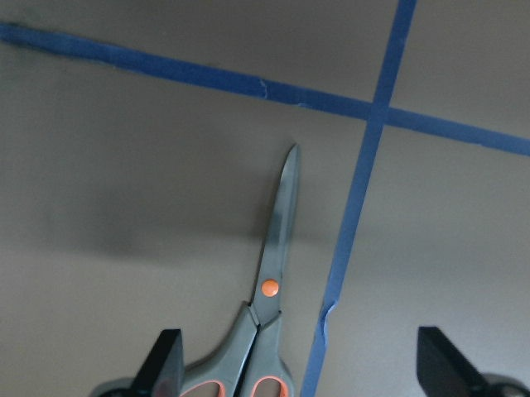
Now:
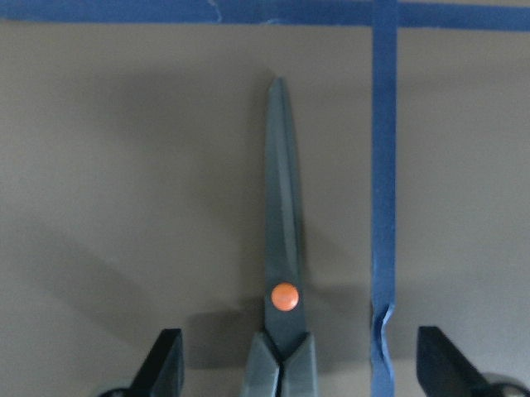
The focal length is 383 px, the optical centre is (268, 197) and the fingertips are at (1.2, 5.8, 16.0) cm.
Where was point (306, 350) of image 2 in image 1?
[276, 322]
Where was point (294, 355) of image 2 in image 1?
[268, 324]
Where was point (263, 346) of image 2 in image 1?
[249, 315]
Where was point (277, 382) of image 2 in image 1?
[253, 339]
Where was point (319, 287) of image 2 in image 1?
[292, 284]
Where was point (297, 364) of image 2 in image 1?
[269, 329]
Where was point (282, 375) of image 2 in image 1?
[258, 334]
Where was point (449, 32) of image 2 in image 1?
[417, 133]
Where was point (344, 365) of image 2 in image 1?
[297, 334]
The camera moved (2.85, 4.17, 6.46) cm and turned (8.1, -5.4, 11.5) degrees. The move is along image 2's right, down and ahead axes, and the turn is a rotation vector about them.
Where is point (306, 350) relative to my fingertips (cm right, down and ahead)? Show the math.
Same point in image 1: (276, 322)
Lens distortion: small
Corrected for the turn = (276, 322) rotated by (-8.1, 5.4, -11.5) degrees = (346, 378)
Parallax in x = 346 - 306 = 40 px
Pixels from centre = 346 - 268 = 78 px
Depth = (focal length · move right - pixels from centre · move ahead) / parallax = (383 · 2.85 - 78 · 6.46) / 40 = (1091.55 - 503.88) / 40 = 587.67 / 40 = 14.7 cm
Right of the camera = (x - centre x) · depth / focal length = (306 - 268) · 14.7 / 383 = 1.5 cm
Down from the camera = (y - centre y) · depth / focal length = (350 - 197) · 14.7 / 383 = 5.9 cm
Offset = (right, down, depth) - fingertips = (1.5, 5.9, 14.7) - (1.2, 5.8, 16.0) = (0.3, 0.1, -1.3) cm
Between the fingers? yes
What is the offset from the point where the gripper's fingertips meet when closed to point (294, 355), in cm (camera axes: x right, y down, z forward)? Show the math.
Same point in image 1: (268, 324)
Lens distortion: small
Corrected for the turn = (268, 324) rotated by (-8.1, 5.4, -11.5) degrees = (338, 382)
Parallax in x = 338 - 294 = 44 px
Pixels from centre = 338 - 268 = 70 px
Depth = (focal length · move right - pixels from centre · move ahead) / parallax = (383 · 2.85 - 70 · 6.46) / 44 = (1091.55 - 452.2) / 44 = 639.35 / 44 = 14.5 cm
Right of the camera = (x - centre x) · depth / focal length = (294 - 268) · 14.5 / 383 = 1.0 cm
Down from the camera = (y - centre y) · depth / focal length = (355 - 197) · 14.5 / 383 = 6.0 cm
Offset = (right, down, depth) - fingertips = (1.0, 6.0, 14.5) - (1.2, 5.8, 16.0) = (-0.2, 0.2, -1.5) cm
Between the fingers? yes
